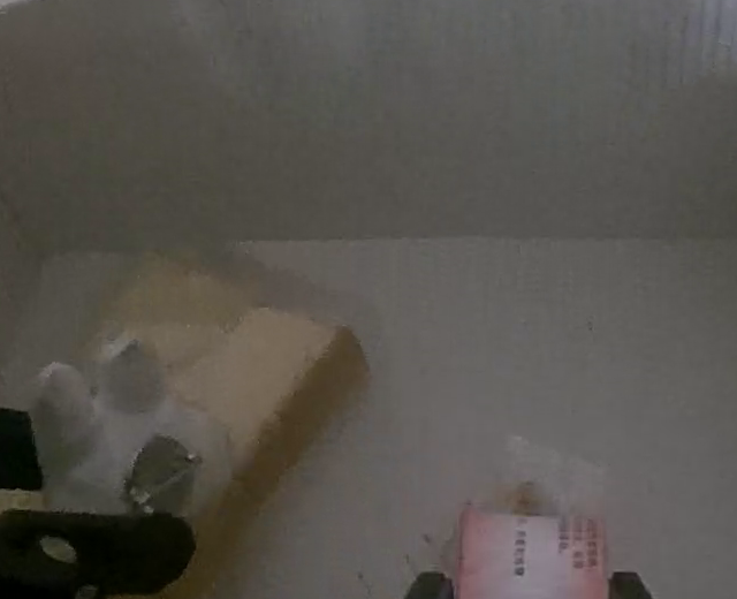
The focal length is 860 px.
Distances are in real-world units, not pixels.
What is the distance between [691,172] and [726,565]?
0.114 metres

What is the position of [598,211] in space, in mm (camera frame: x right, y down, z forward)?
(71, -28, 261)

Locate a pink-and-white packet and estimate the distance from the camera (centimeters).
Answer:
(533, 585), 13.9 centimeters

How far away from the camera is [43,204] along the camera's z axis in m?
0.293

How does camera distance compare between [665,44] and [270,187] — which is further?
[270,187]

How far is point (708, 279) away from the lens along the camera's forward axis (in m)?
0.252

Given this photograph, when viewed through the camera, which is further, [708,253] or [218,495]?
[708,253]

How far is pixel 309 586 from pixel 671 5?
178mm

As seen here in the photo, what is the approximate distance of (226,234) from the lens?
296mm

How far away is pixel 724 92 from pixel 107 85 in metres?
0.178

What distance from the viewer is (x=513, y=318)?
0.258 meters

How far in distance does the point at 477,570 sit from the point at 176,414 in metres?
0.079

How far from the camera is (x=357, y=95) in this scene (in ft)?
0.791

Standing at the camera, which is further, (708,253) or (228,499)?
(708,253)

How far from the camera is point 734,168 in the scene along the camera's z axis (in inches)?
9.21

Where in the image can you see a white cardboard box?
[435,90]

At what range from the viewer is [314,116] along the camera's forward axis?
0.250 m

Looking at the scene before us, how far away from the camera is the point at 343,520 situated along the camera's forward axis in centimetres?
23.0

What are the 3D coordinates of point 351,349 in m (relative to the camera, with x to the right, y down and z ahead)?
(-0.005, 0.014, 0.245)
